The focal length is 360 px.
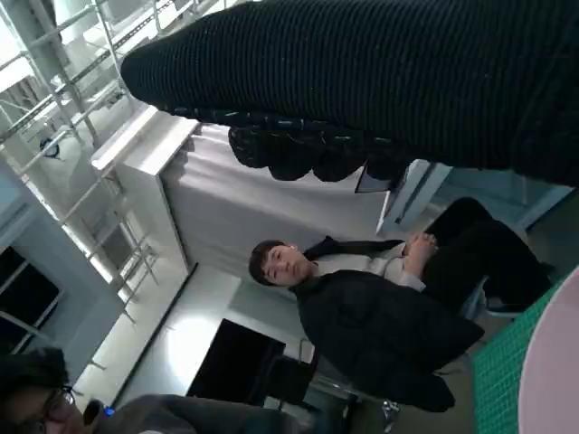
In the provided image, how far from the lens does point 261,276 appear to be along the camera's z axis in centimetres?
133.1

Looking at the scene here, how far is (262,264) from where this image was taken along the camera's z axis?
1319 mm

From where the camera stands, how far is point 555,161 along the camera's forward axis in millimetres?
56

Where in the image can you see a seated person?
[380, 316]
